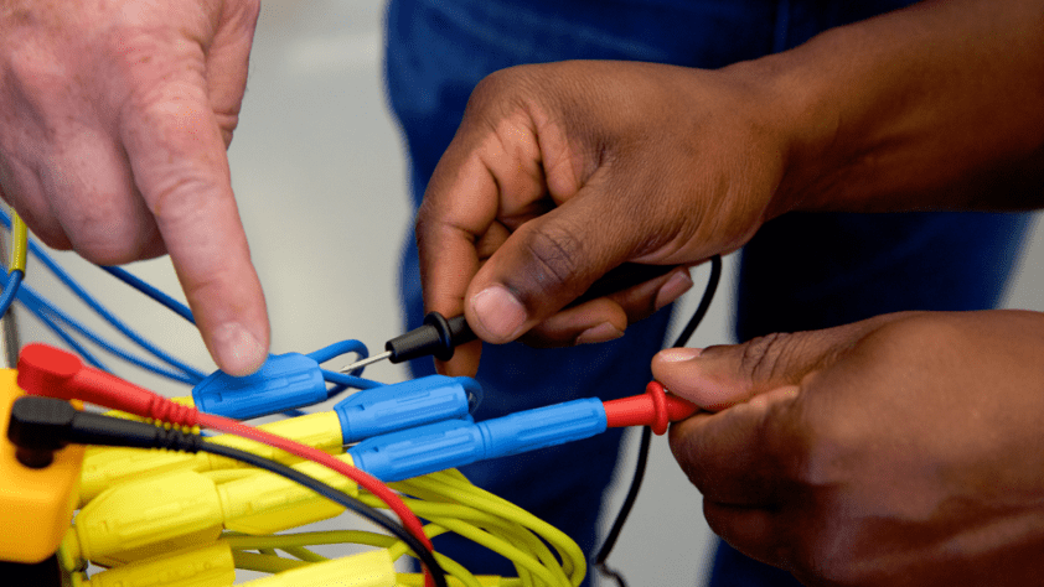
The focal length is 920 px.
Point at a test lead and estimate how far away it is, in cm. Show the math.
Location: (423, 342)
Endpoints: (341, 369), (470, 327)
Span in pixels = √((470 − 341)² + (369 − 327)²) = 136 px
Real span ≈ 4.5 cm
Depth = focal length × real span ÷ span in pixels = 920 × 4.5 ÷ 136 = 30.4 cm
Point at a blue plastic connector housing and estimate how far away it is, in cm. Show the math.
Location: (475, 440)
Endpoints: (356, 462), (604, 415)
Span in pixels = √((604 − 356)² + (462 − 415)²) = 252 px
Real span ≈ 7.1 cm
Depth = focal length × real span ÷ span in pixels = 920 × 7.1 ÷ 252 = 25.9 cm
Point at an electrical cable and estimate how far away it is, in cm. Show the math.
Location: (86, 332)
Endpoints: (19, 299), (192, 384)
Span in pixels = √((192 − 19)² + (384 − 299)²) = 193 px
Real span ≈ 7.3 cm
Depth = focal length × real span ÷ span in pixels = 920 × 7.3 ÷ 193 = 34.8 cm
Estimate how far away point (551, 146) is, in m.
0.333
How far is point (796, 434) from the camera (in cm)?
25.4
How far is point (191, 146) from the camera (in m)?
0.255
